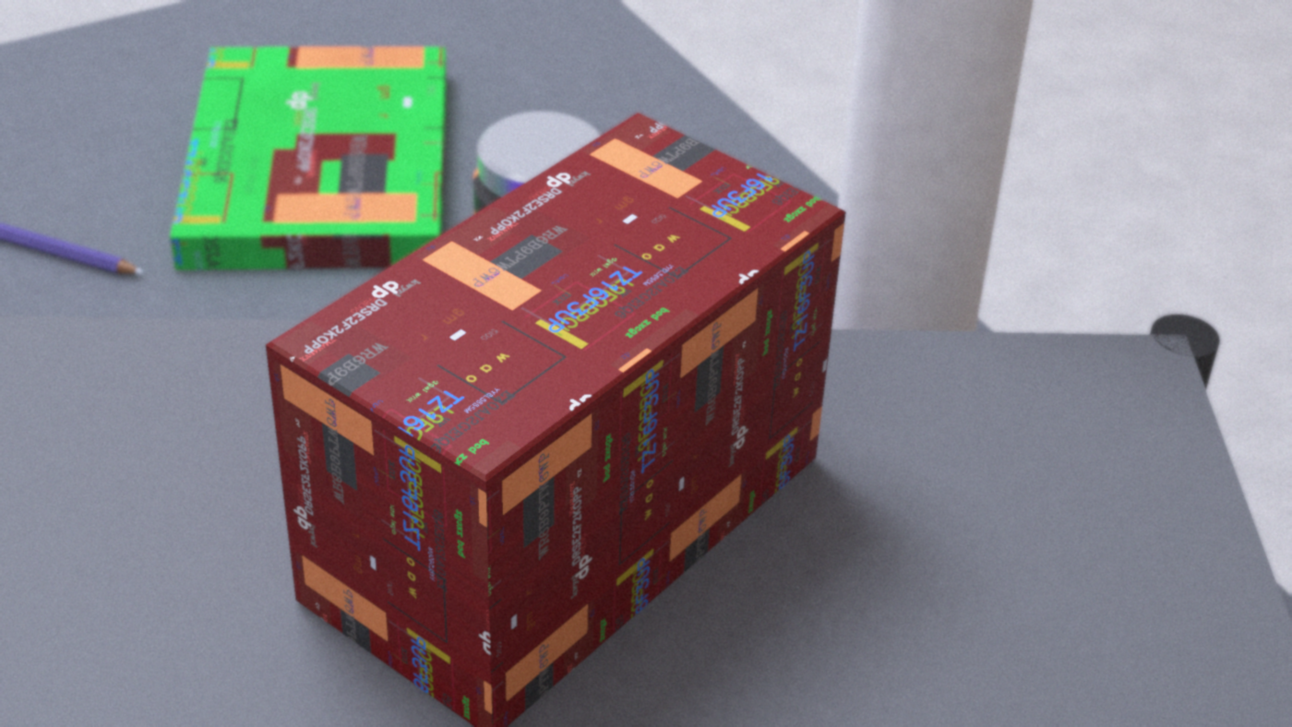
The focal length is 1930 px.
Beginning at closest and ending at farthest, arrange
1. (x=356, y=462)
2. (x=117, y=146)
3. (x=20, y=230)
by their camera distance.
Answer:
(x=356, y=462)
(x=20, y=230)
(x=117, y=146)

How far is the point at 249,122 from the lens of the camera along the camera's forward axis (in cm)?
106.1

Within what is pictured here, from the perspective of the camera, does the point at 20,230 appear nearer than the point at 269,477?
No

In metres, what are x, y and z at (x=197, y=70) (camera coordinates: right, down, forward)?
(-0.265, -0.173, 1.142)

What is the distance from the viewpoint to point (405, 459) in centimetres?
38.4

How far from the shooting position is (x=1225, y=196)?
2.276 m

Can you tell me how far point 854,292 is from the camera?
63.1 centimetres

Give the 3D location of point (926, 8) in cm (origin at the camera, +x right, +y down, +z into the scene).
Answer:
(8.0, -10.1, 55.2)

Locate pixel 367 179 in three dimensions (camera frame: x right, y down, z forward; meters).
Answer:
(-0.147, -0.098, 1.023)

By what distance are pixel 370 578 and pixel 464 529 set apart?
4.5cm

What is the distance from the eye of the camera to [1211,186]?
7.515 feet

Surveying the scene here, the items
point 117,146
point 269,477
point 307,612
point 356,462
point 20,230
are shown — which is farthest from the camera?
point 117,146

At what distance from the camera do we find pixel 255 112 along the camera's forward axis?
3.508 ft

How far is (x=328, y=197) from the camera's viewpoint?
1009mm

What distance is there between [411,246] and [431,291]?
0.586m

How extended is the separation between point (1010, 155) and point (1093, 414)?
1.867 metres

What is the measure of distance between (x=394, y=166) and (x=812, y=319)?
24.14 inches

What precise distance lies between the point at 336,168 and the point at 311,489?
63.5 centimetres

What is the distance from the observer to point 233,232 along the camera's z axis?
3.224ft

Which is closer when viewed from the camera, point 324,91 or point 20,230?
point 20,230

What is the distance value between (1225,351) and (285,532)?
1735 mm

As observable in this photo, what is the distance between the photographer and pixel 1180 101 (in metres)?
2.437
